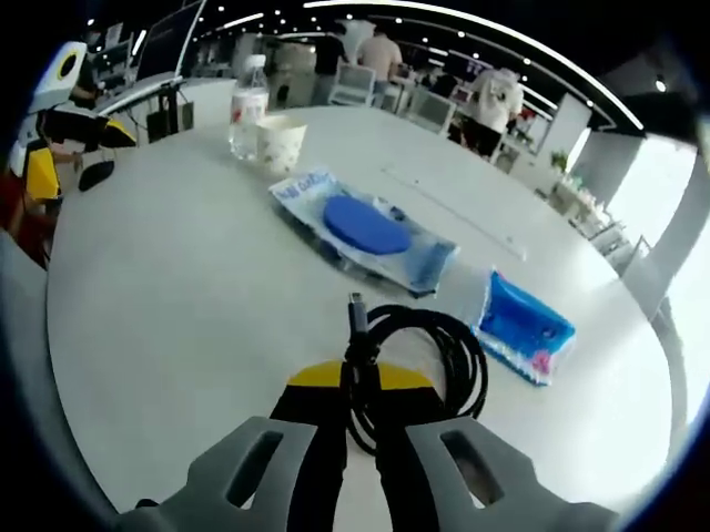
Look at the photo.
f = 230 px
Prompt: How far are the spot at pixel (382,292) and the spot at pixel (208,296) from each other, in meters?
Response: 0.152 meters

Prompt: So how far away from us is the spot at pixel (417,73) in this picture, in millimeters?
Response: 2483 millimeters

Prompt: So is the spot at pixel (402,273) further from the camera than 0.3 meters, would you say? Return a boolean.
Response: false

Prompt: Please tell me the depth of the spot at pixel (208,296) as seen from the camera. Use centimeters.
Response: 16.2 centimeters

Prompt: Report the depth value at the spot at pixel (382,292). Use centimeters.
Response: 21.1 centimeters

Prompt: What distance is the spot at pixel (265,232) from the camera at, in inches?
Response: 9.0 inches

